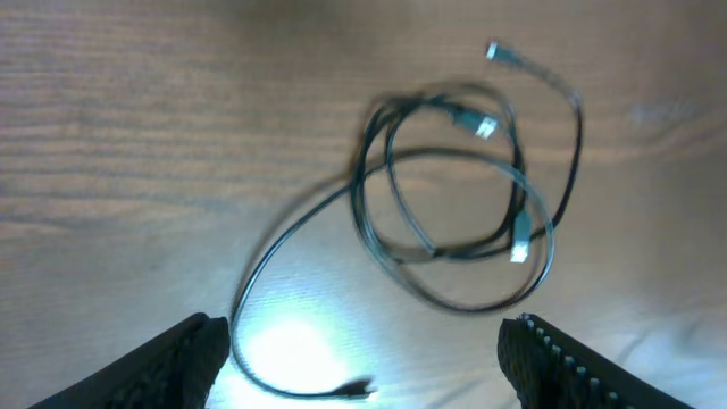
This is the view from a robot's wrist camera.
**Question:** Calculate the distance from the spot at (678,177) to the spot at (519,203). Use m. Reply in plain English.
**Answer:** The distance separating the spot at (678,177) and the spot at (519,203) is roughly 0.19 m.

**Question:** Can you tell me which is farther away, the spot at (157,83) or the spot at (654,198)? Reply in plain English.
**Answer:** As for the spot at (157,83) and the spot at (654,198), the farther away is the spot at (654,198).

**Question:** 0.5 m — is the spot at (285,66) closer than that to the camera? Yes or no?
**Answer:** Yes

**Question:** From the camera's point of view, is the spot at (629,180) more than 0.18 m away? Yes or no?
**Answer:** Yes

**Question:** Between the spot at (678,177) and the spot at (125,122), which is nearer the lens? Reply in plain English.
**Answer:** Between the spot at (125,122) and the spot at (678,177), the one that comes first in depth is the spot at (125,122).

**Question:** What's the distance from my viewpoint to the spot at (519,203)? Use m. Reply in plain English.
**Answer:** The depth of the spot at (519,203) is 0.33 m.

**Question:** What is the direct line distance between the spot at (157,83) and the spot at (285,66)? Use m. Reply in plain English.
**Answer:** The actual distance between the spot at (157,83) and the spot at (285,66) is close to 0.09 m.

